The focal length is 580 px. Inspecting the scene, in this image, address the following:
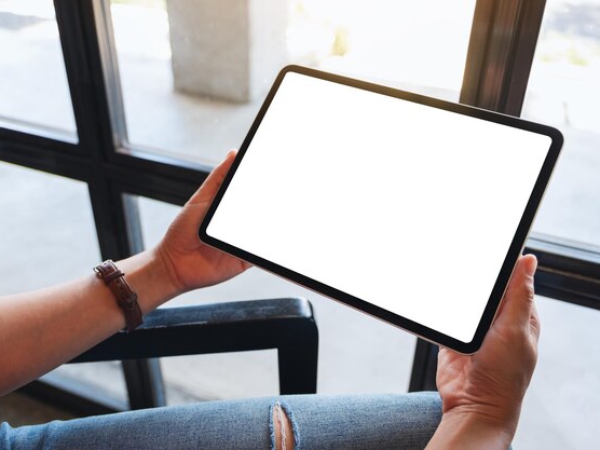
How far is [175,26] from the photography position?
91cm

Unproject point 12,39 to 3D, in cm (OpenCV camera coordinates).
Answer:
(-52, -33, 105)

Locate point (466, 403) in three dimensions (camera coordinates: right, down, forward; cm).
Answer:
(17, 19, 60)

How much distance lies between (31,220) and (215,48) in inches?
26.4

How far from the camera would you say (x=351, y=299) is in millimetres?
591

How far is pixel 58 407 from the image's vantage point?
1.42 m

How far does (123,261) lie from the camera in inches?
29.7

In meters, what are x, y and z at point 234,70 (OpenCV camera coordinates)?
(-0.10, -0.24, 0.90)

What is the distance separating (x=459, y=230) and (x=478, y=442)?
211 millimetres

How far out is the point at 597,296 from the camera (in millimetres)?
753

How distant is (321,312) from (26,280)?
73 centimetres

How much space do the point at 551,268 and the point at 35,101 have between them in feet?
3.03

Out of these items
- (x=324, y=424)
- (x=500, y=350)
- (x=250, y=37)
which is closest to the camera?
(x=500, y=350)

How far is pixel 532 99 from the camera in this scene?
28.8 inches

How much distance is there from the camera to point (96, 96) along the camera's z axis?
0.94m

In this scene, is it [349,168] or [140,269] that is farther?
[140,269]

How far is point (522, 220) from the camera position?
54 cm

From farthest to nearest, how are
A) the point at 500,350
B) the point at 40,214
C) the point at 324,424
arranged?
the point at 40,214 > the point at 324,424 > the point at 500,350

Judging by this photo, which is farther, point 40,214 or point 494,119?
point 40,214

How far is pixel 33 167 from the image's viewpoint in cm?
105

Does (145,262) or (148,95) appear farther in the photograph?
(148,95)

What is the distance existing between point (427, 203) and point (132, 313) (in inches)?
14.9

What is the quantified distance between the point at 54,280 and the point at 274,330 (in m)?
0.83
